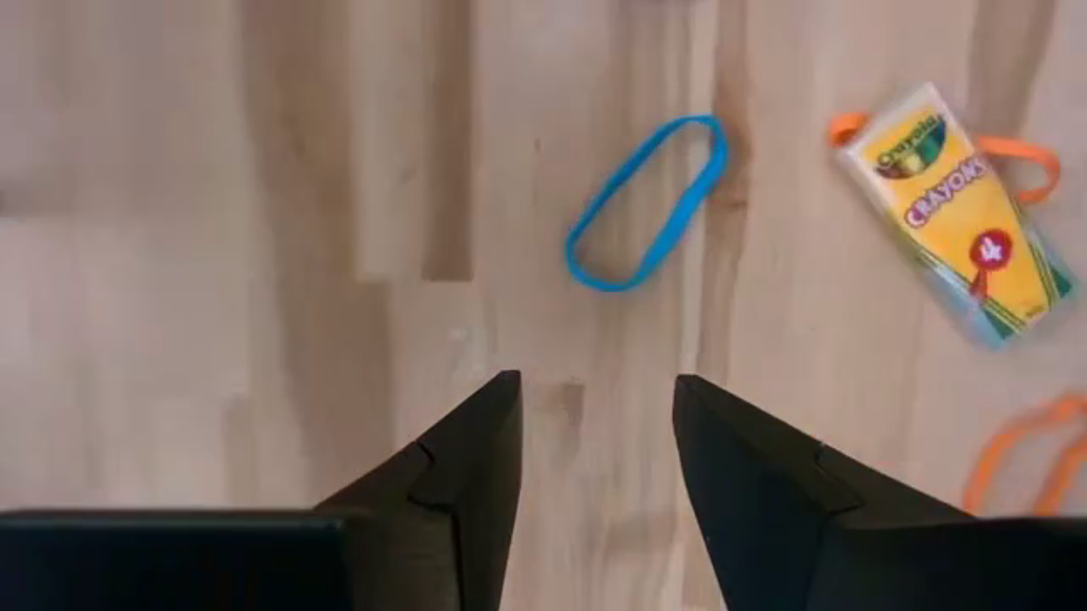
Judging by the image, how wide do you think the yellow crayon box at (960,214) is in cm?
3.7 cm.
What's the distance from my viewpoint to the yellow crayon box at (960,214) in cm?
19.3 cm.
